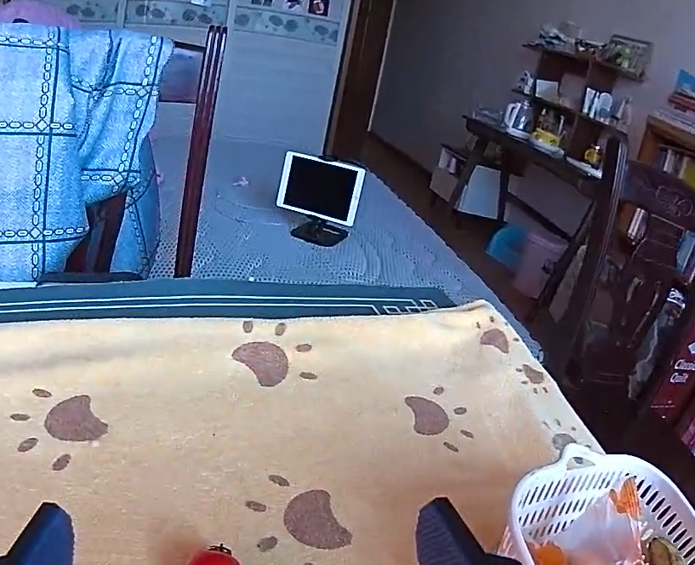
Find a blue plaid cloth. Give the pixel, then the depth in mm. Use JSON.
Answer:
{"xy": [12, 146], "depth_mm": 484}

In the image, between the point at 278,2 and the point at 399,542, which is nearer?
the point at 399,542

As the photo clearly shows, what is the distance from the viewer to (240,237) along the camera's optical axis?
4.664 feet

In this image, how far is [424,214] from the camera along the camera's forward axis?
11.247 ft

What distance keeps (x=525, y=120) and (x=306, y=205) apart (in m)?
1.749

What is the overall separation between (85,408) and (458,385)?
298 millimetres

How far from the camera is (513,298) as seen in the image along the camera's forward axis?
2.614 meters

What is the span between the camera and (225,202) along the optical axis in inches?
64.86

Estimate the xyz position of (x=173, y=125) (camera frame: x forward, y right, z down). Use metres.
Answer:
(3.339, -1.138, -1.106)

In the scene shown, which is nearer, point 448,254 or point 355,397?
point 355,397

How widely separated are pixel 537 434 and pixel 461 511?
11.9 cm

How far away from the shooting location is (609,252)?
38.79 inches

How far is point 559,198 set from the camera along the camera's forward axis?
2.929 metres

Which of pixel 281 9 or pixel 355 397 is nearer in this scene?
pixel 355 397

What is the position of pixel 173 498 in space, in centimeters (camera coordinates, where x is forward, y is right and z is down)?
(26.2, -9.5, 11.9)

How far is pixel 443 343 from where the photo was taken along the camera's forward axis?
477mm

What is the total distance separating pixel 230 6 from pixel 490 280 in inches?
95.82

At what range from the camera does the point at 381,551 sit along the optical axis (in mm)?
271
